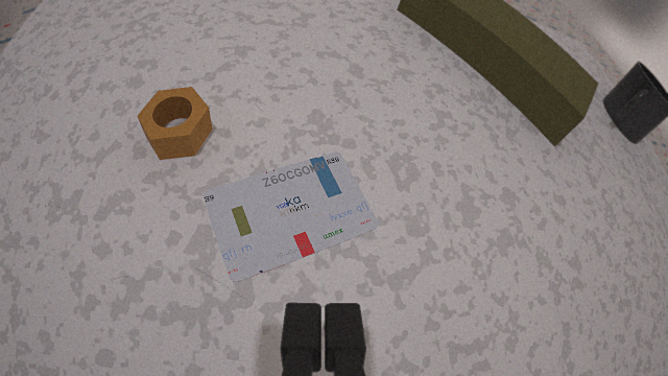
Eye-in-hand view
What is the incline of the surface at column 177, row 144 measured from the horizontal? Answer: ~90°
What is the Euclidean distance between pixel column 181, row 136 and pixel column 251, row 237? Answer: ~67 millimetres
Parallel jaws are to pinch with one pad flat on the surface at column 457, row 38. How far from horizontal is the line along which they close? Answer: ~0°
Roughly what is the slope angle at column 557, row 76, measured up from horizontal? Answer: ~0°
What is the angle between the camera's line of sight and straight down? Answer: ~31°
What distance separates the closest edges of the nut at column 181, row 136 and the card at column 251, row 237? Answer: ~25 millimetres
